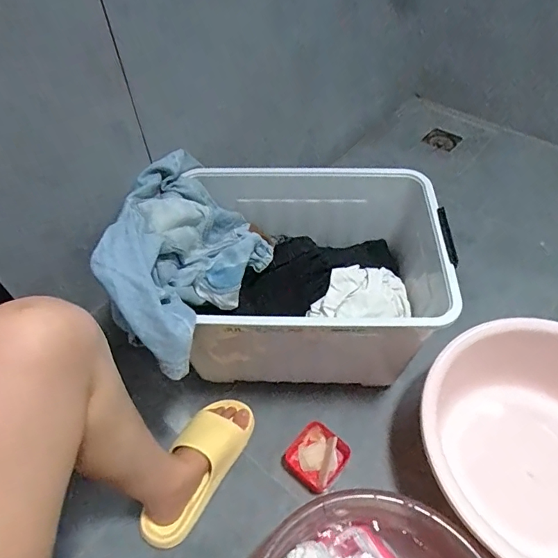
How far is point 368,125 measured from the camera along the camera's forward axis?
1.238 m

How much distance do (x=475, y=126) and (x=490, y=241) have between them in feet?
1.439

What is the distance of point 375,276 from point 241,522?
0.458 m

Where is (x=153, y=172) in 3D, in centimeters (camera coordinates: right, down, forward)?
(-20.3, -17.3, 71.6)

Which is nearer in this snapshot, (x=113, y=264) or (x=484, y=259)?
(x=113, y=264)

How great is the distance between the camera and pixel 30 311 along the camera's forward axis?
1.218 feet

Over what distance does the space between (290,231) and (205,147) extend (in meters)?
0.249

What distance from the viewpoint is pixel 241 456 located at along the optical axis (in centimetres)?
77.4

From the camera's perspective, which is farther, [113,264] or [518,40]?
[518,40]

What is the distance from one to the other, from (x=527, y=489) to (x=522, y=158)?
0.907 meters

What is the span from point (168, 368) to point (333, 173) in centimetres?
42.9

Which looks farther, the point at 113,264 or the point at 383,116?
the point at 383,116

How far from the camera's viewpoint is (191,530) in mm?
687

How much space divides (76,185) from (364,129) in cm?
78.5

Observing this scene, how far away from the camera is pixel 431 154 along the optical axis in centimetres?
127.7

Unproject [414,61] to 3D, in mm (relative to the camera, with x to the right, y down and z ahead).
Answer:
(365, -586, 1187)

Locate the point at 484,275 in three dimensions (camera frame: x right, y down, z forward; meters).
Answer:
(0.469, -0.007, 1.004)

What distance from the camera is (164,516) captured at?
0.665 metres

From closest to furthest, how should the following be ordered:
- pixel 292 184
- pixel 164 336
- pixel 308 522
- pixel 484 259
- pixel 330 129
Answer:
1. pixel 164 336
2. pixel 308 522
3. pixel 292 184
4. pixel 484 259
5. pixel 330 129

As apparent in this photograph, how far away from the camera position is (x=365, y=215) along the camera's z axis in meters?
0.820

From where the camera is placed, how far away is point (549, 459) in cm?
74.3

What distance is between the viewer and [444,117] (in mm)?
1296

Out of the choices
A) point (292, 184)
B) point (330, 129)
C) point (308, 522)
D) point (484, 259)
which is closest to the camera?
point (308, 522)
